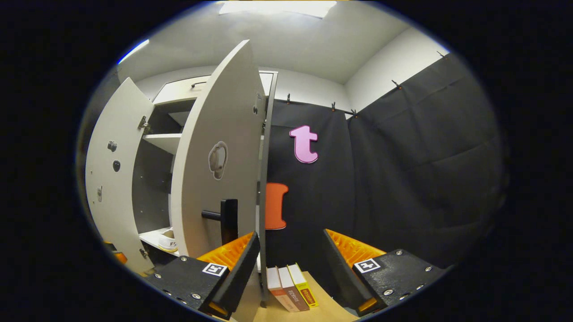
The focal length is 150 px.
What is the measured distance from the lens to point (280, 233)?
0.70 metres

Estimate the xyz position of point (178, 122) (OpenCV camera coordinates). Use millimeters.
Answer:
(-551, -243, 541)

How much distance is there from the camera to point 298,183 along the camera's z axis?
0.79 m

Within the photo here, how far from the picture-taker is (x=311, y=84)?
1.59 meters

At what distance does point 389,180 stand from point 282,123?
75.0 cm

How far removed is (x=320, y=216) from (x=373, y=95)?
144.1 centimetres

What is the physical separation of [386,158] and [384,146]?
0.08m

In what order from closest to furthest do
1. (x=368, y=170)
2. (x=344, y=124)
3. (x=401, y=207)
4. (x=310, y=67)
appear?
1. (x=401, y=207)
2. (x=368, y=170)
3. (x=344, y=124)
4. (x=310, y=67)

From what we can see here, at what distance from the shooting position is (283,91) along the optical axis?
1477mm

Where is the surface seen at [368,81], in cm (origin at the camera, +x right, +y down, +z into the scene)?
(95.3, -110.7, 120.7)

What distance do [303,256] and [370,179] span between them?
0.63m

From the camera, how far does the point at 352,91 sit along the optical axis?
60.33 inches

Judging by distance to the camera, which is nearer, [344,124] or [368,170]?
[368,170]

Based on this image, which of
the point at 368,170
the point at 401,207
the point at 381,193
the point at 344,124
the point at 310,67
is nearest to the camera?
the point at 401,207

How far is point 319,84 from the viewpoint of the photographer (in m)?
1.62

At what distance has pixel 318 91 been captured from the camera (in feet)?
5.13

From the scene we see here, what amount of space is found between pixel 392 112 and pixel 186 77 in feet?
3.49

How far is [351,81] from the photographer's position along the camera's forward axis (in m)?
1.53

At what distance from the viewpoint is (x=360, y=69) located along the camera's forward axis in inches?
52.22

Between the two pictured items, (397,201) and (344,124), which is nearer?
(397,201)

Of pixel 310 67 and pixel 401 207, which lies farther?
pixel 310 67

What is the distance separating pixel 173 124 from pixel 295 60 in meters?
1.73

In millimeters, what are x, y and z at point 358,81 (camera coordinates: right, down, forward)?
(929, -1221, 1385)
